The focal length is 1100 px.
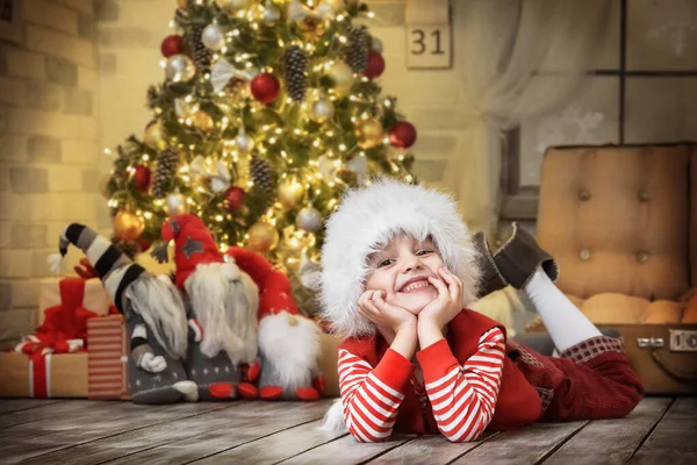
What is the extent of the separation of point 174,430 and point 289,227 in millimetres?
1588

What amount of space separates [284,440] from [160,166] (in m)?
1.86

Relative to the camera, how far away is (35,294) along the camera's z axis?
167 inches

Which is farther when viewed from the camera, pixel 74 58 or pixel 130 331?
pixel 74 58

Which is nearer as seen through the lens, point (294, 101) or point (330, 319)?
point (330, 319)

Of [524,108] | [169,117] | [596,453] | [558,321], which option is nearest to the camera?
[596,453]

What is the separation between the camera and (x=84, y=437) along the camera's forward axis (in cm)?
240

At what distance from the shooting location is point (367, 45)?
4.10 m

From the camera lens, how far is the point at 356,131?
4004 millimetres

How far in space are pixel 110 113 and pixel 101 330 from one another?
1.99m

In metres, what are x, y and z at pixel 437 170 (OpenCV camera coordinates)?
(0.40, -0.28, 4.98)

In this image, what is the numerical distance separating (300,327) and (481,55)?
2.16 m

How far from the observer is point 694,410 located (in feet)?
9.27

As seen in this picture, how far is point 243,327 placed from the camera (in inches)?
124

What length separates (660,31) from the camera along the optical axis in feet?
15.9

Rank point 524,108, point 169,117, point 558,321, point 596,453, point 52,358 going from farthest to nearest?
point 524,108 > point 169,117 > point 52,358 > point 558,321 > point 596,453

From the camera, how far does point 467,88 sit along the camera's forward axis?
16.2 ft

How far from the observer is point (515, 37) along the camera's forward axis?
4.93m

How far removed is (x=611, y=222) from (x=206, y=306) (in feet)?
5.03

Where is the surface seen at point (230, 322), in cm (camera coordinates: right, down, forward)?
(-34, 26, 314)

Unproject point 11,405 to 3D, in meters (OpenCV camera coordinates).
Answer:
(-0.96, 0.49, 3.14)

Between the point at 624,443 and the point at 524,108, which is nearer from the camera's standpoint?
the point at 624,443

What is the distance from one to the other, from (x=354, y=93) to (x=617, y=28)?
4.79 ft
